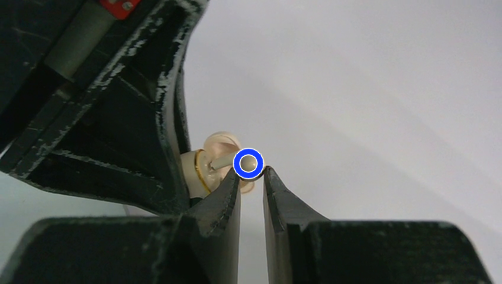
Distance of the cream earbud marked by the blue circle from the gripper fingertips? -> Approx. 1.3 centimeters.
